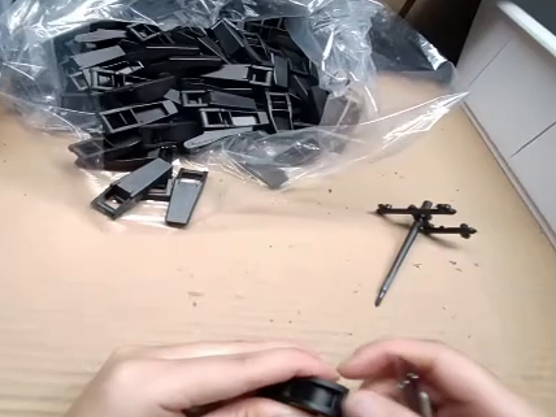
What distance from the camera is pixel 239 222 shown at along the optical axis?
26.3 centimetres

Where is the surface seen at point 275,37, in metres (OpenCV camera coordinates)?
(-0.003, -0.205, 0.358)

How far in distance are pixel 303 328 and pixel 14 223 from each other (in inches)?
6.88

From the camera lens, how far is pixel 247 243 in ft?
0.830

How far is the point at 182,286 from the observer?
0.736 ft

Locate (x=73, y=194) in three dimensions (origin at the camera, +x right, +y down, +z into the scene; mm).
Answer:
(-125, -11, 243)

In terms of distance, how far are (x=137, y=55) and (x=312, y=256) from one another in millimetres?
229

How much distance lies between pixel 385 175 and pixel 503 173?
11.6 cm

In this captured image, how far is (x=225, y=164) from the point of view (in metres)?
0.288

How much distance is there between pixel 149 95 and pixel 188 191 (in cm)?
10.4

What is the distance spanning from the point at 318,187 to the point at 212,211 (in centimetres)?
8.3

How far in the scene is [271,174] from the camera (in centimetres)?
28.8

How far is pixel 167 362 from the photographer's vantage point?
14.3 centimetres

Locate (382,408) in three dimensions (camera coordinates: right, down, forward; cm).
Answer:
(3.3, 8.4, 14.2)

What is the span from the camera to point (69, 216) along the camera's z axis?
233 mm

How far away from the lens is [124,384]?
132 mm

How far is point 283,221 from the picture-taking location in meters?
0.271
